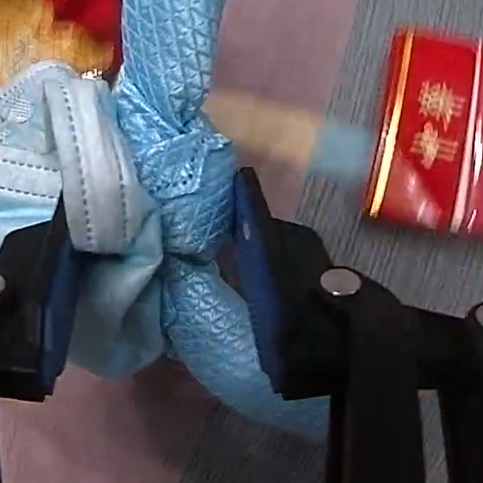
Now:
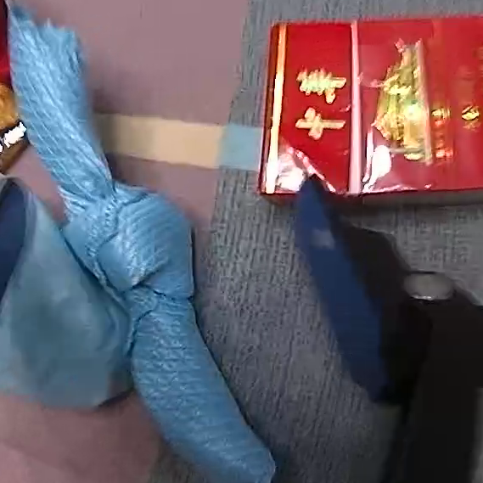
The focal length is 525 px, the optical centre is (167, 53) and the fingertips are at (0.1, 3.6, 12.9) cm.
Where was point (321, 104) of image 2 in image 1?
[437, 126]
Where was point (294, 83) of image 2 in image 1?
[415, 97]
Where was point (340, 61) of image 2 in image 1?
[460, 84]
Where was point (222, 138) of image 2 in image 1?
[318, 132]
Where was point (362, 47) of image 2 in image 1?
out of view
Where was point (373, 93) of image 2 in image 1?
out of view
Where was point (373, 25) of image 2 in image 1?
out of view
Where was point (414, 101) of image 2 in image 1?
out of view
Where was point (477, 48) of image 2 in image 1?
out of view
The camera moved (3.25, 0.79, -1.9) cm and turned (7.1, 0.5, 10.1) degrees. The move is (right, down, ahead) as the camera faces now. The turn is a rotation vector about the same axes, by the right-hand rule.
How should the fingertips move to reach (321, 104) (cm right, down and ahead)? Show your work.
In image 1: (437, 126)
Lens distortion: too large to triangulate
Depth ≈ 14.6 cm
Right of the camera = (x − centre x) × depth ÷ focal length = (321 − 167) × 14.6 ÷ 525 = 4.3 cm
Down from the camera = (y − centre y) × depth ÷ focal length = (104 − 53) × 14.6 ÷ 525 = 1.4 cm
From the fingertips = (right, down, depth) − fingertips = (4.3, 1.4, 14.6) − (0.1, 3.6, 12.9) = (4.2, -2.2, 1.7) cm
Between the fingers? no
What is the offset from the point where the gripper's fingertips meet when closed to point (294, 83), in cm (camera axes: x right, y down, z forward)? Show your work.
In image 1: (415, 97)
Lens distortion: too large to triangulate
Depth ≈ 15.2 cm
Right of the camera = (x − centre x) × depth ÷ focal length = (294 − 167) × 15.2 ÷ 525 = 3.7 cm
Down from the camera = (y − centre y) × depth ÷ focal length = (83 − 53) × 15.2 ÷ 525 = 0.9 cm
From the fingertips = (right, down, depth) − fingertips = (3.7, 0.9, 15.2) − (0.1, 3.6, 12.9) = (3.6, -2.7, 2.3) cm
Between the fingers? no
